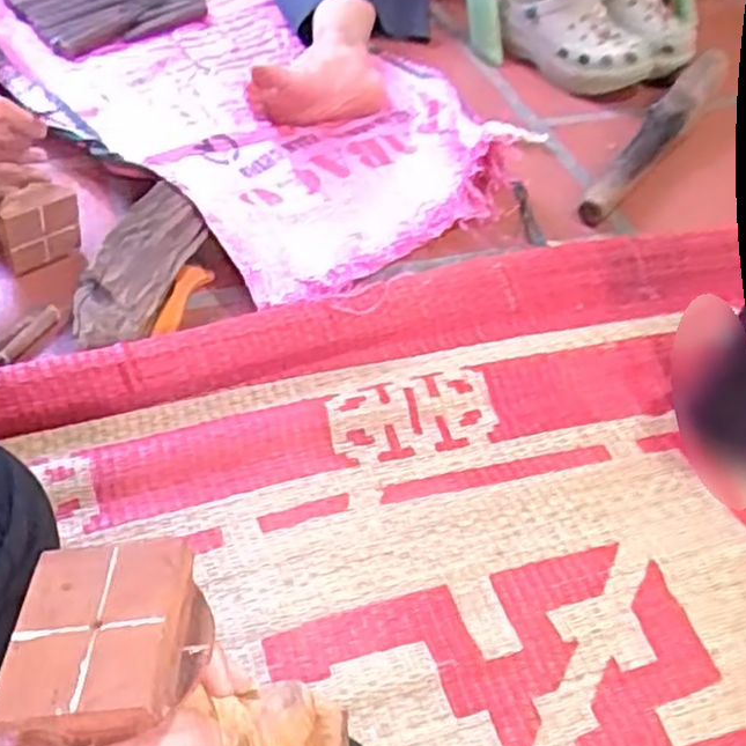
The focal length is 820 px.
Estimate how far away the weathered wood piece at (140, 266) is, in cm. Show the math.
Endpoints: (177, 189), (79, 350)
True span ≈ 16.7 cm
Span in pixels = √((177 − 79)² + (350 − 189)²) = 188 px
Distance = focal length × true span / span in pixels = 820 × 16.7 / 188 = 72.8 cm
